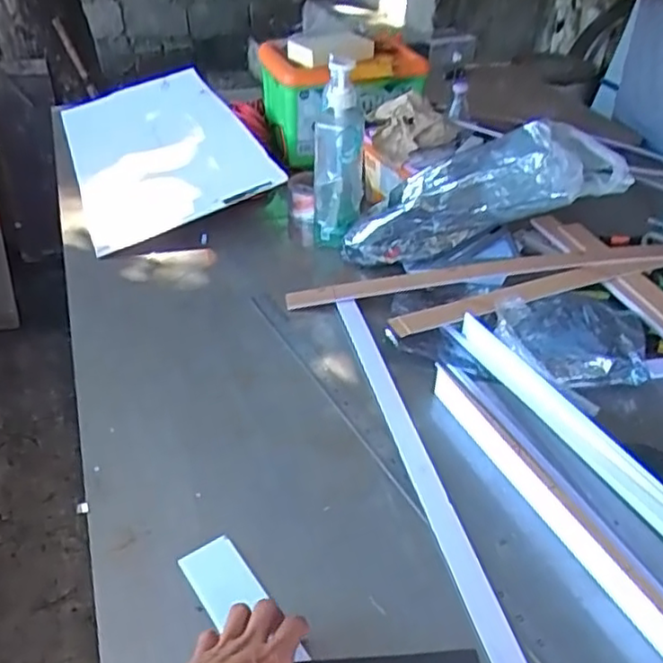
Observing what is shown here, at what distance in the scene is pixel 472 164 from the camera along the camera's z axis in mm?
1002

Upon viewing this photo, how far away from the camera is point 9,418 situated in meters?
1.965

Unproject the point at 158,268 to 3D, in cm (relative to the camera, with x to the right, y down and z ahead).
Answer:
(-27.1, -9.9, 103.3)

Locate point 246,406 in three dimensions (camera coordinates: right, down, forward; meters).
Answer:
(-0.103, 0.091, 0.803)

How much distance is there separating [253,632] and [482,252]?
0.778 meters

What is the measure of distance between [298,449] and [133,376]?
25.0 centimetres

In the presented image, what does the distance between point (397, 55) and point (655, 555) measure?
0.984m

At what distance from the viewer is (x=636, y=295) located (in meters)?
0.961

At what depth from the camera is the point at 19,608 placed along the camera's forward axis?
141.8cm

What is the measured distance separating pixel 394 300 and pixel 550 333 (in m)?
0.219

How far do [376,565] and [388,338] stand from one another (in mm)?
324

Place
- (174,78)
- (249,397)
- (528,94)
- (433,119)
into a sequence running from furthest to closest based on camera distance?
1. (528,94)
2. (174,78)
3. (433,119)
4. (249,397)

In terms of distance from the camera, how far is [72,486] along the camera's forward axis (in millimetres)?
1613

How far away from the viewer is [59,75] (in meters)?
2.307

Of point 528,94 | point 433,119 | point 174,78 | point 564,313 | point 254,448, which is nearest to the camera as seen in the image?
point 254,448

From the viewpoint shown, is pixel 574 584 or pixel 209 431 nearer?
pixel 574 584

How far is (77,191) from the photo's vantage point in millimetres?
1159

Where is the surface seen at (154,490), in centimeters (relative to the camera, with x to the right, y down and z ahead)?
(-18.6, 16.8, 69.5)

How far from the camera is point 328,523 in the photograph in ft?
2.176

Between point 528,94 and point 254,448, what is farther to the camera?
point 528,94

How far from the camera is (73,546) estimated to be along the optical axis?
1507 mm

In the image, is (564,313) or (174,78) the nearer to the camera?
(564,313)

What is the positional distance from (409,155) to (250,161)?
26.4cm
